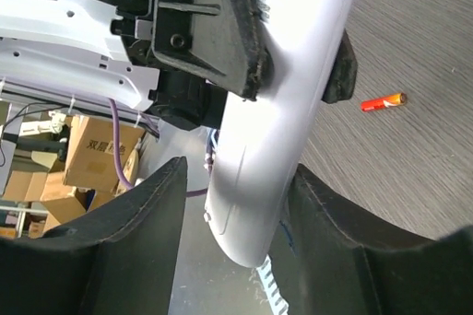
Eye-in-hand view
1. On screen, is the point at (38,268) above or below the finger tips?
below
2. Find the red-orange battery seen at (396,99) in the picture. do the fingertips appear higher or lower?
lower
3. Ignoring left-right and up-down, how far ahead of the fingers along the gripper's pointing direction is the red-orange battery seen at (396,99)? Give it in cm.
13.5
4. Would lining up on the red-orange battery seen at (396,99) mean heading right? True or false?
true
